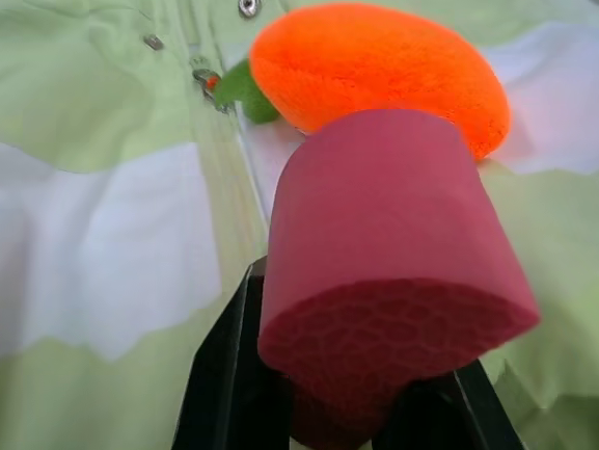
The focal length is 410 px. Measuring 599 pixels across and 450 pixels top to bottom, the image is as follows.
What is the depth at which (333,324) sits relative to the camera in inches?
2.12

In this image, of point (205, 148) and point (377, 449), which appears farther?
point (205, 148)

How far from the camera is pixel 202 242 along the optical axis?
0.145 meters

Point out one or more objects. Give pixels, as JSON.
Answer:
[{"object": "dark pink foam block", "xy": [388, 278]}]

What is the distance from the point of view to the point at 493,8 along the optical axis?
0.784 ft

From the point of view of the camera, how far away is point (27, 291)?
0.404ft

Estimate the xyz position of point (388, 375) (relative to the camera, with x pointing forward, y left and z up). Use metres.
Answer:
(0.060, -0.013, -0.022)

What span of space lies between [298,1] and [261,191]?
0.159m

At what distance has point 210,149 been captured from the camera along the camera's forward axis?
0.187 meters

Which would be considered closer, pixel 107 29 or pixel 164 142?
pixel 164 142

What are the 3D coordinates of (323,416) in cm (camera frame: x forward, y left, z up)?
(6.7, -0.4, -3.2)

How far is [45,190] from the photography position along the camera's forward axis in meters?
0.153

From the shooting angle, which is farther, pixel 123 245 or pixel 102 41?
pixel 102 41

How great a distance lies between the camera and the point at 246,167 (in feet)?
0.570

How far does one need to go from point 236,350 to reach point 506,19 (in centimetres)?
25.0

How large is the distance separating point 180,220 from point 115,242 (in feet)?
0.079

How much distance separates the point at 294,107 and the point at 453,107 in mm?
56

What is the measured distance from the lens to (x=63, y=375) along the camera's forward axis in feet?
0.354
